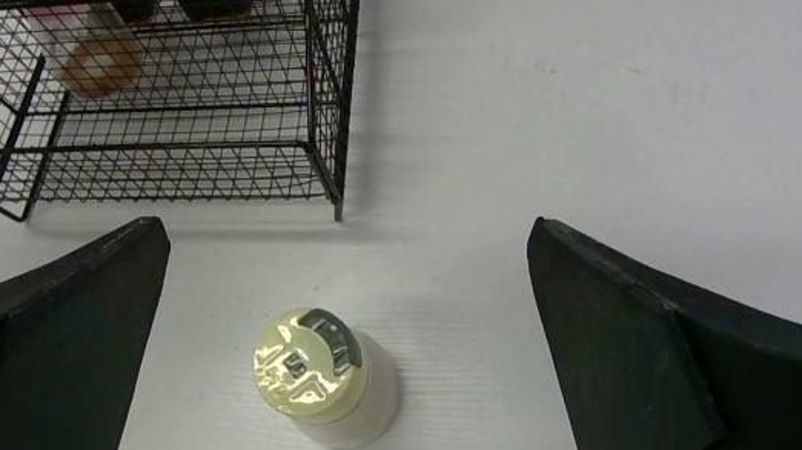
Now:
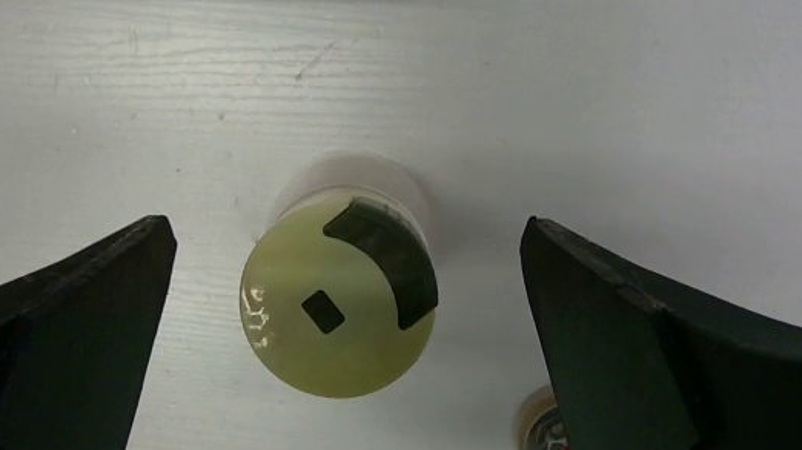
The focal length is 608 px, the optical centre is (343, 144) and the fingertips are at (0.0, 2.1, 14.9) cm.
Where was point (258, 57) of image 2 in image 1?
[290, 278]
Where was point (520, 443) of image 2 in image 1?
out of view
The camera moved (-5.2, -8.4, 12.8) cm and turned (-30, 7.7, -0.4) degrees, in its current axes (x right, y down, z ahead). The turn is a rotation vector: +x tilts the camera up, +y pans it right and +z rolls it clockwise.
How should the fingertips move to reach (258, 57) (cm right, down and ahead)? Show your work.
Match in image 1: (290, 278)
Lens distortion: small
Without the rotation = (290, 278) rotated by (30, -7.7, 0.4) degrees = (202, -50)
Parallax in y = -50 − 57 = -107 px
Pixels from centre = -50 − 144 = -194 px
Depth = (focal length × move down − pixels from centre × move ahead) ÷ parallax = (608 × (-8.4) − (-194) × 12.8) ÷ (-107) = (-5107.2 − (-2483.2)) ÷ (-107) = -2624 ÷ (-107) = 24.5 cm
Right of the camera = (x − centre x) × depth ÷ focal length = (258 − 343) × 24.5 ÷ 608 = -3.4 cm
Down from the camera = (y − centre y) × depth ÷ focal length = (57 − 144) × 24.5 ÷ 608 = -3.5 cm
From the fingertips = (right, down, depth) − fingertips = (-3.4, -3.5, 24.5) − (0.0, 2.1, 14.9) = (-3.4, -5.6, 9.6) cm
Would the fingertips close on that exact spot? no
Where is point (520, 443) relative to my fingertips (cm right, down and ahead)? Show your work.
Match in image 1: out of view, so can't triangulate
Estimated depth ≈ 23.7 cm
Right of the camera ≈ 7.0 cm
Down from the camera ≈ 11.8 cm
From the fingertips = (right, down, depth) − fingertips = (7.0, 11.8, 23.7) − (0.0, 2.1, 14.9) = (7.0, 9.7, 8.8) cm
Would the fingertips close on that exact spot? no
